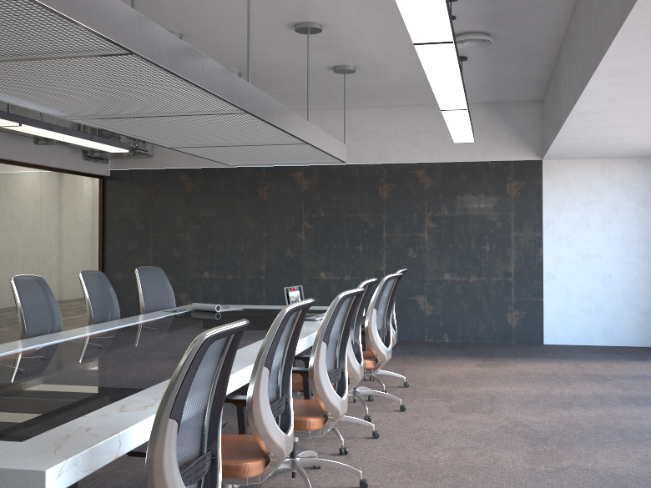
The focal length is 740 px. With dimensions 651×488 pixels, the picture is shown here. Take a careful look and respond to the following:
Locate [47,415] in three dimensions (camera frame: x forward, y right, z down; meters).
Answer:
(2.95, -1.09, 0.67)

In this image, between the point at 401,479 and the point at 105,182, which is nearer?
the point at 401,479

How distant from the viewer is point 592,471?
4.56 meters

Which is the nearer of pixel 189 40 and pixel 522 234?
pixel 189 40

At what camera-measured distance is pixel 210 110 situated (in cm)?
501

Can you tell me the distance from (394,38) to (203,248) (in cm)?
532

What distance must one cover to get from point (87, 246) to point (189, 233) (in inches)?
59.4

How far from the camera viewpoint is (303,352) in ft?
31.3

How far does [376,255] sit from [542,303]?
239cm

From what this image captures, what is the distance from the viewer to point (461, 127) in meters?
6.61

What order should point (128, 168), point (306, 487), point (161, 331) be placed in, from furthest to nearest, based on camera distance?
1. point (128, 168)
2. point (161, 331)
3. point (306, 487)

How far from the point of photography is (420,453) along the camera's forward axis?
4990 mm

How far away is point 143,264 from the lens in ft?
37.5

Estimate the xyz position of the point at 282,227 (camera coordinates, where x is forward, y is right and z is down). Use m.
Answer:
(10.95, -0.63, -0.25)

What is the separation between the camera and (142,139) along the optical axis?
6.35 metres

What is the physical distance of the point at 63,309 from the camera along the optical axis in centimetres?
1056

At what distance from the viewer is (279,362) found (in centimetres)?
362

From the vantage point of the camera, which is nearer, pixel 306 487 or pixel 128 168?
pixel 306 487

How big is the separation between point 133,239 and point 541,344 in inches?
245

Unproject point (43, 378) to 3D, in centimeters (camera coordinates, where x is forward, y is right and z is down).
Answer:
(375, -140, 67)

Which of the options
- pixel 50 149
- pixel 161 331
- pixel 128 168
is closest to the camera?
pixel 161 331

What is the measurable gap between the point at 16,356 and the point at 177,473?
254 centimetres

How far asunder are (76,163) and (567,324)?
23.7 feet
